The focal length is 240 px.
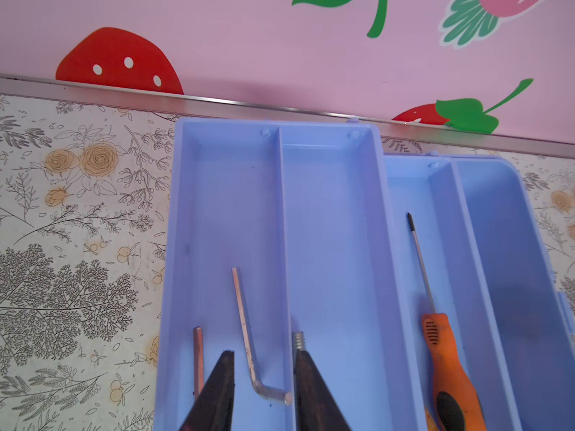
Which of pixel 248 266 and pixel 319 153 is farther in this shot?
pixel 319 153

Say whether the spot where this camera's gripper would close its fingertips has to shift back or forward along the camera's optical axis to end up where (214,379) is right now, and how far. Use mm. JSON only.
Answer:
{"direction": "back", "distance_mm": 18}

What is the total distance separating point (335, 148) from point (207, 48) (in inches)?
7.68

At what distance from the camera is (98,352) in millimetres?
204

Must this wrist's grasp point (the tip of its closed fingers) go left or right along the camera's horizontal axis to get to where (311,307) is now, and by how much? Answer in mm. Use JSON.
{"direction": "right", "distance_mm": 22}

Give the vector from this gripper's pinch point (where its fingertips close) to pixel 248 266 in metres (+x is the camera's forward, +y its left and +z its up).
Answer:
(0.049, 0.015, 0.026)

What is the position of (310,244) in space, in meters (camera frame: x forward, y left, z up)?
(0.151, -0.013, -0.018)

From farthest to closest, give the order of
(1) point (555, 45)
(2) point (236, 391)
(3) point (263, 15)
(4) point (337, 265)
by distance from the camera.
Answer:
(1) point (555, 45) → (3) point (263, 15) → (4) point (337, 265) → (2) point (236, 391)

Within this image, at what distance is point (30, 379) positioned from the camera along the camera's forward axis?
18.8cm

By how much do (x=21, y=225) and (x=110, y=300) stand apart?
4.66 inches

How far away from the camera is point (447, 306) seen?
190 mm

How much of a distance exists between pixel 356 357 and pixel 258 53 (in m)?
0.281

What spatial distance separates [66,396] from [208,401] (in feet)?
0.772

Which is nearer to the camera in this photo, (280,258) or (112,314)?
(280,258)

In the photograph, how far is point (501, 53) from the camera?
27.6 cm

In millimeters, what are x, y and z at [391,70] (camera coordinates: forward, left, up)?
(290, -115, 152)

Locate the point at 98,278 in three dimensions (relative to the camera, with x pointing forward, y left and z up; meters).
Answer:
(0.221, 0.187, -0.058)

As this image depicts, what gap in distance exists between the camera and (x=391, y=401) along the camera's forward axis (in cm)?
13.2

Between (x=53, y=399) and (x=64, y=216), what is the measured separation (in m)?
0.159

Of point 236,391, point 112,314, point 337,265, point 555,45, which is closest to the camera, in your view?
point 236,391

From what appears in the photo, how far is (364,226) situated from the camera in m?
0.160

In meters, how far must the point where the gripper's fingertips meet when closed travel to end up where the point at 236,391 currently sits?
0.048

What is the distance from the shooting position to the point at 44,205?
230 millimetres

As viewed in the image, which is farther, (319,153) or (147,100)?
(147,100)

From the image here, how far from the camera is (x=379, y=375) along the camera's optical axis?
13.7 centimetres

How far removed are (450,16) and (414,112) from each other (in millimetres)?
114

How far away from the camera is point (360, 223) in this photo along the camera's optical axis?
0.161 meters
